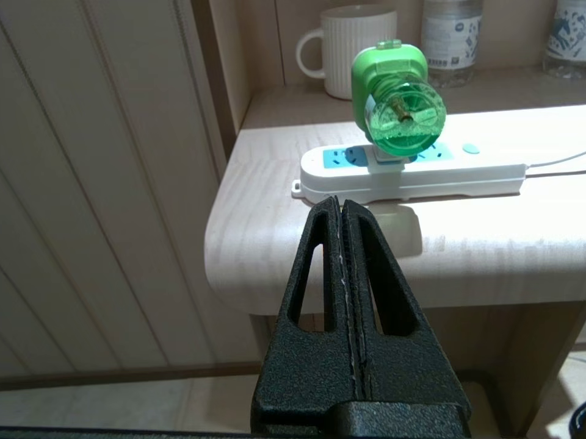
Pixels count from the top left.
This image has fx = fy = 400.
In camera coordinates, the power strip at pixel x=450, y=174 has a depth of 29cm.
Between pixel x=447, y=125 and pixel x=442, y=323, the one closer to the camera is pixel x=447, y=125.
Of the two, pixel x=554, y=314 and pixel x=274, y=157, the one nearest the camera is pixel x=274, y=157.
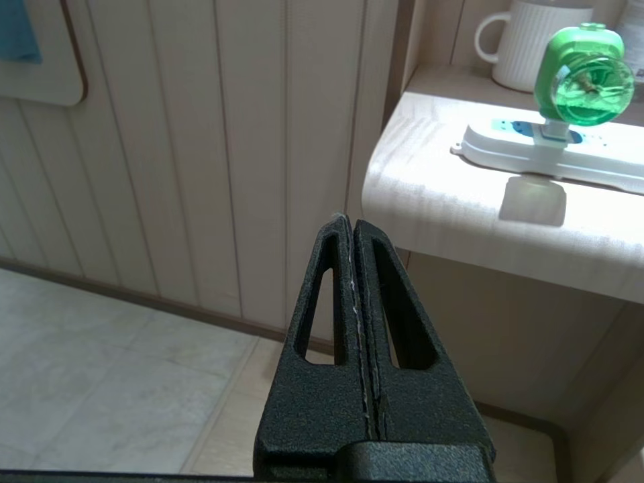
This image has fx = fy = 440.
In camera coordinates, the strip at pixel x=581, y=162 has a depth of 34cm.
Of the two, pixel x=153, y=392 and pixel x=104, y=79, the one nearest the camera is pixel x=104, y=79.
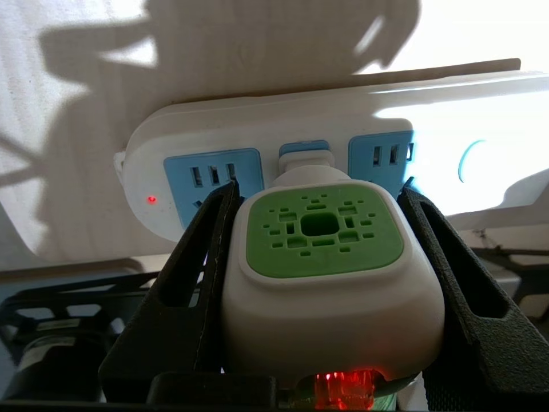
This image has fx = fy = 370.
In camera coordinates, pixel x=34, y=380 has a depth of 36cm.
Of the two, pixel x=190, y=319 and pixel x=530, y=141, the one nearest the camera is pixel x=190, y=319.
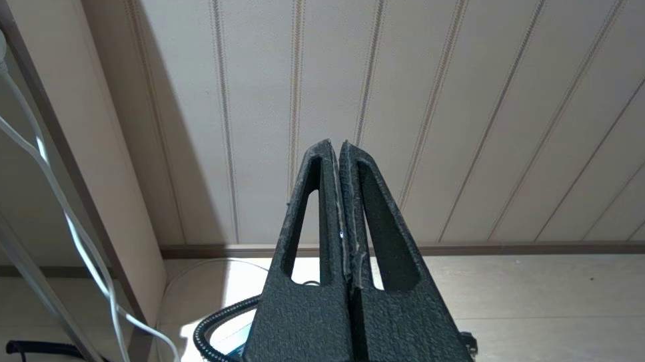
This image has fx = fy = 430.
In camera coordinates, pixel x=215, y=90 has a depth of 68cm.
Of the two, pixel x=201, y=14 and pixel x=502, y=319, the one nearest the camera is pixel x=201, y=14.
